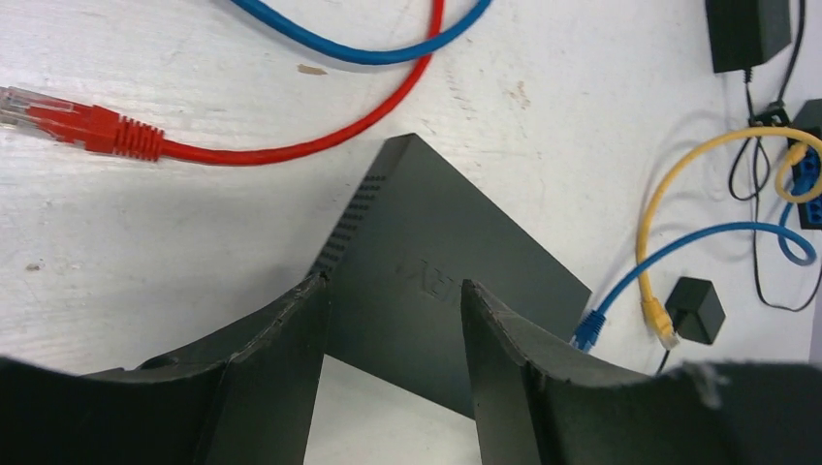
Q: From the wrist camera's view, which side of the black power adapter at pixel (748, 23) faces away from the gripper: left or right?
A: right
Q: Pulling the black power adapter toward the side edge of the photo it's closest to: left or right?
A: right
